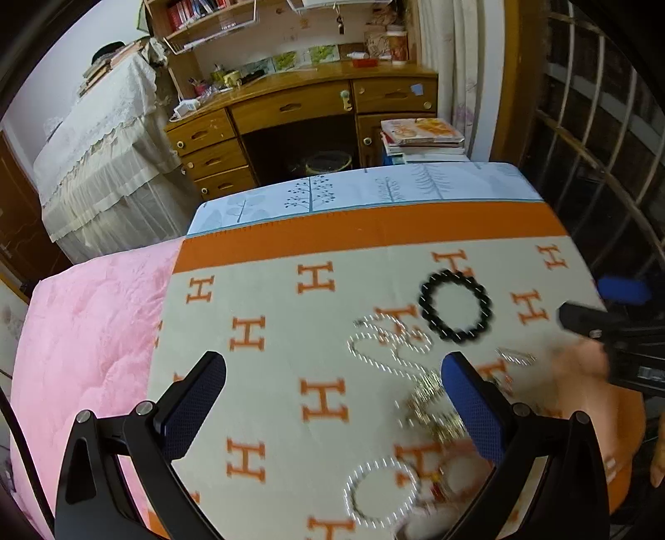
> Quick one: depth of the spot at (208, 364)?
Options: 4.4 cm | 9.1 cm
9.1 cm
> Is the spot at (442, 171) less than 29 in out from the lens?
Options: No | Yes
Yes
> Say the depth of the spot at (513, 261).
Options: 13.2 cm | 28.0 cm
28.0 cm
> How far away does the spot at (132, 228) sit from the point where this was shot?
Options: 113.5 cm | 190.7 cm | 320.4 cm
113.5 cm
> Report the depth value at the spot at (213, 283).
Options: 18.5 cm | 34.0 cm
34.0 cm
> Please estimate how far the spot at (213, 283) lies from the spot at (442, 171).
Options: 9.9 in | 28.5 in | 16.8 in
16.8 in
